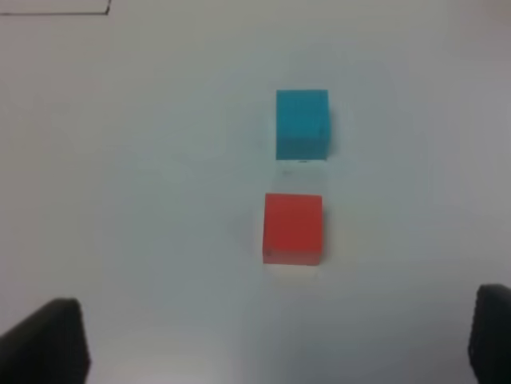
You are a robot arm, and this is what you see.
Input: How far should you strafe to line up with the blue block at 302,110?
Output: Roughly 3.2 cm to the right for the blue block at 302,110.
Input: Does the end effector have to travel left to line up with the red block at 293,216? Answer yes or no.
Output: no
